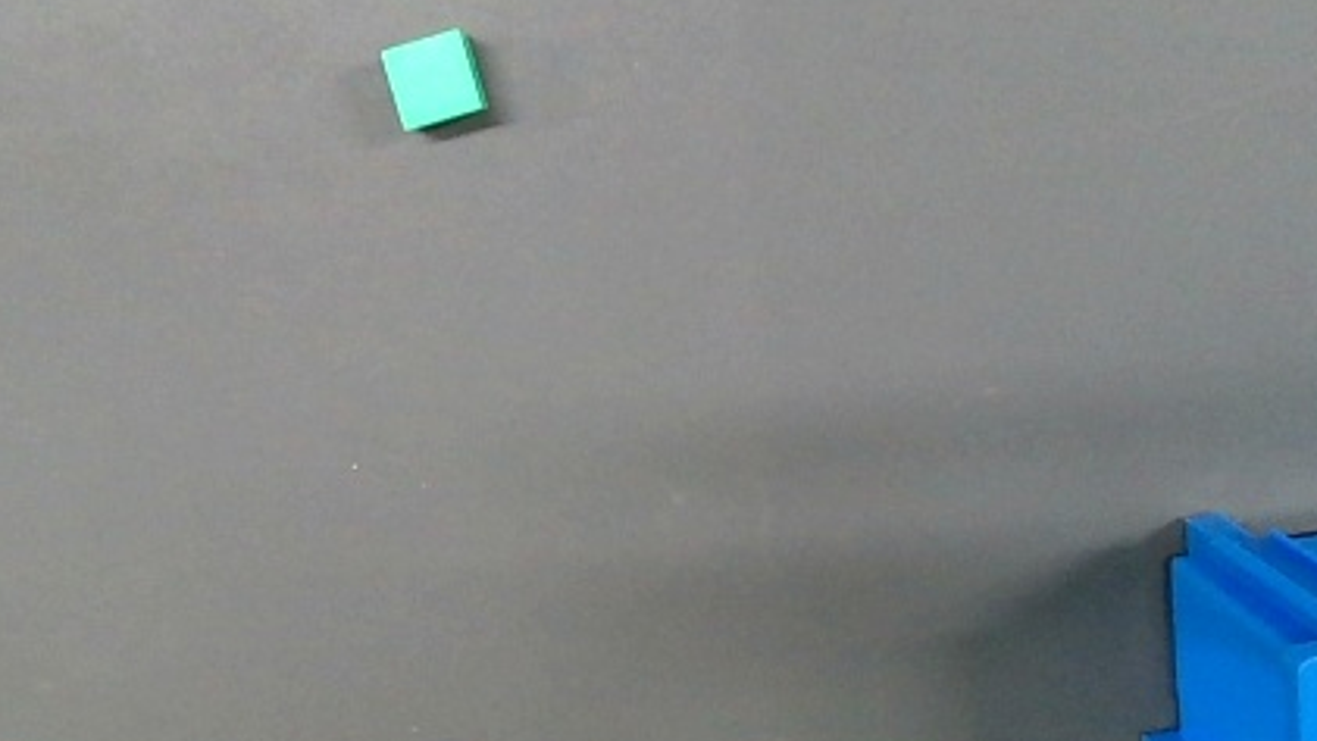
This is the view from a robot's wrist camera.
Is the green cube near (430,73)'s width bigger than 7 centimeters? no
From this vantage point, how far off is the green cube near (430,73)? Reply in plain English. It's roughly 51.7 centimeters from the lens.
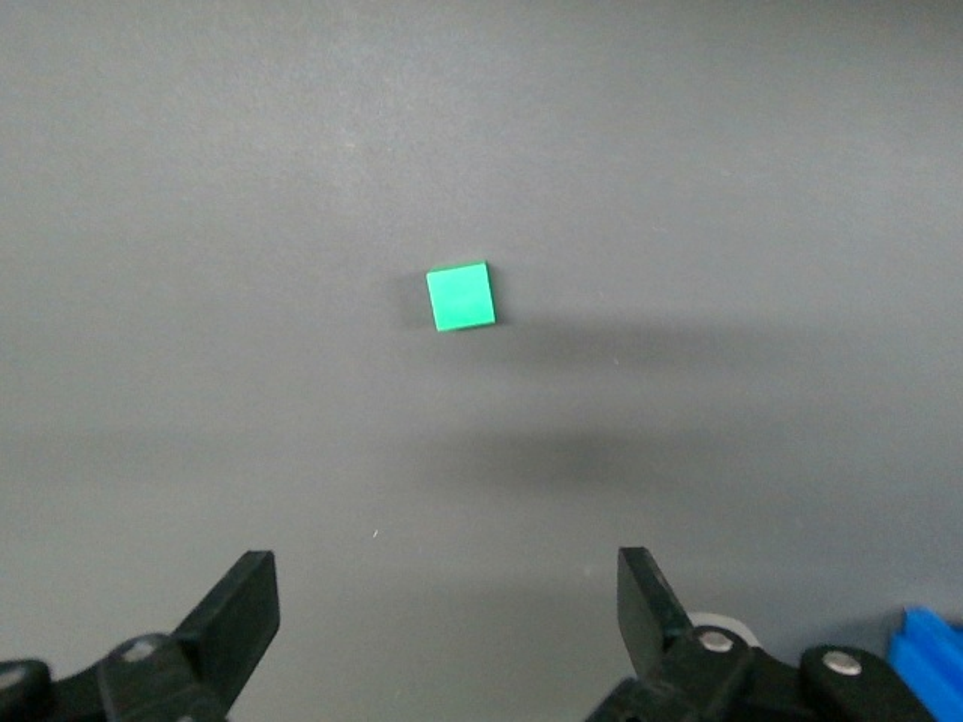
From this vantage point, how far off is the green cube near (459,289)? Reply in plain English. It's roughly 33.8 centimeters from the lens.
